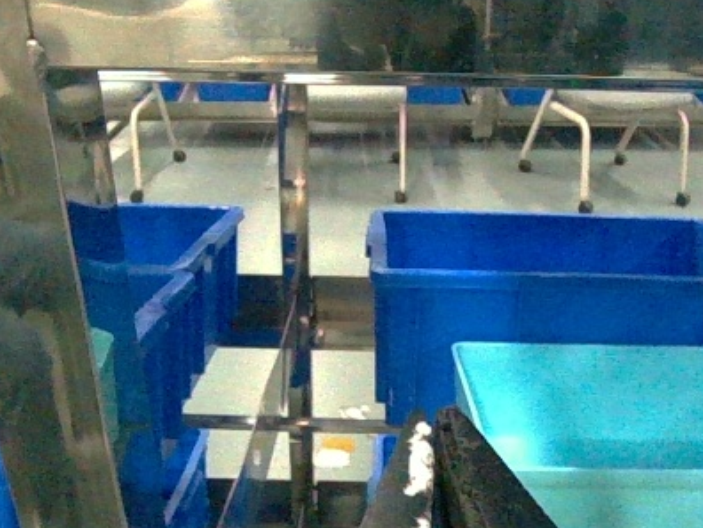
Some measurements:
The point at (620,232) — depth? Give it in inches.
About 40.5 inches.
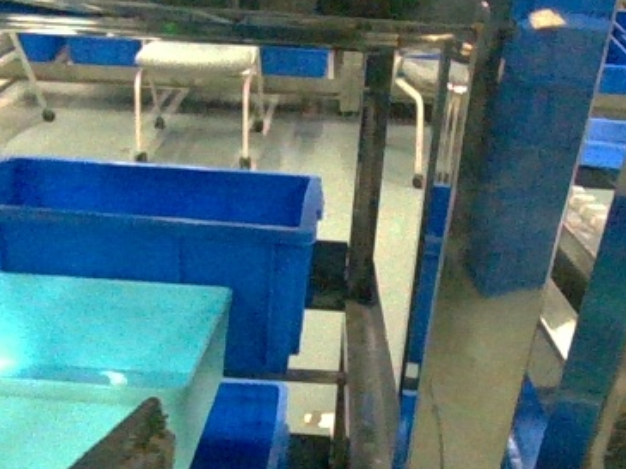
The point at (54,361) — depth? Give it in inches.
About 29.2 inches.
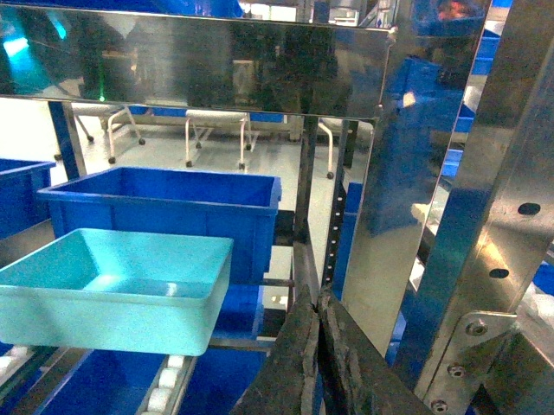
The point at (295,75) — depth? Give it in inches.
About 6.5 inches.
